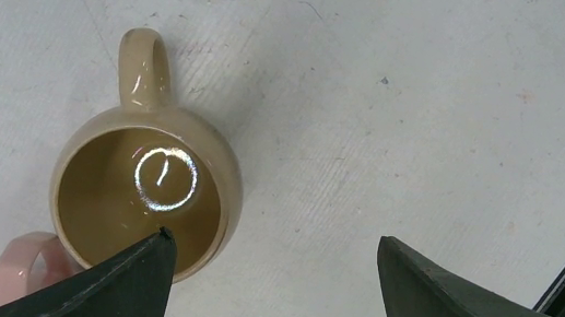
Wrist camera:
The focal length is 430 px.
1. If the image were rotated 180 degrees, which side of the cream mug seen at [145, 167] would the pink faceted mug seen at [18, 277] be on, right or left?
Right
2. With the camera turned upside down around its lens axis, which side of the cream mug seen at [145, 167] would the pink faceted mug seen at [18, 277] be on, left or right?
Right
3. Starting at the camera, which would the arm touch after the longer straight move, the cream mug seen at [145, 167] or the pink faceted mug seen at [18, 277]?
The cream mug
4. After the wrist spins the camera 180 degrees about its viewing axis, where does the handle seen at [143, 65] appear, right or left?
Right
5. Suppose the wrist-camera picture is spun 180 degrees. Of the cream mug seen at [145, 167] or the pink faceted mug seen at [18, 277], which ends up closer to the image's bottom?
The cream mug
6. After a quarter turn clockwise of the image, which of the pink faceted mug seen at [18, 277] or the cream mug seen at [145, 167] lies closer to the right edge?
The cream mug
